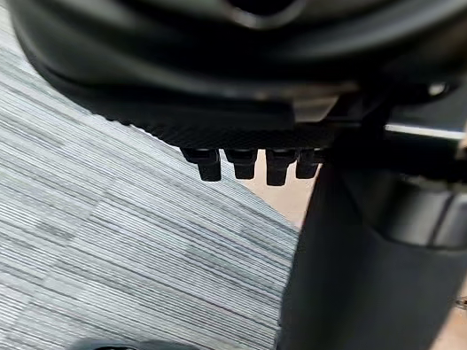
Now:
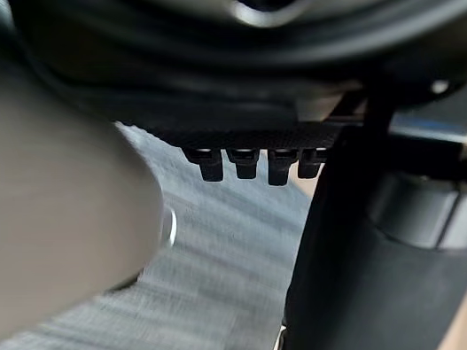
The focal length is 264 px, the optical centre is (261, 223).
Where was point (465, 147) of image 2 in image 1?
on the gripper
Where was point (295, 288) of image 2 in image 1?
on the gripper
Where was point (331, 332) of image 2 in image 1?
on the gripper
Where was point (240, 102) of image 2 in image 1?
on the gripper
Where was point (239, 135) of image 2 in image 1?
on the gripper
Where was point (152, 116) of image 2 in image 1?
on the gripper
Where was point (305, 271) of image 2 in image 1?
on the gripper
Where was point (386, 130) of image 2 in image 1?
on the gripper
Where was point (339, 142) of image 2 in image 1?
on the gripper
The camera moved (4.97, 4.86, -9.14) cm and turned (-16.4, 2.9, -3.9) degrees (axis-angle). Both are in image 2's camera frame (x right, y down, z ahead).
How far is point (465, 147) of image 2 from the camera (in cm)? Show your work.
In image 1: it moves with the camera, so can't triangulate
Estimated depth ≈ 4.8 cm
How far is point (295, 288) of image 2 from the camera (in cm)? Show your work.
In image 1: it moves with the camera, so can't triangulate
Estimated depth ≈ 6.8 cm
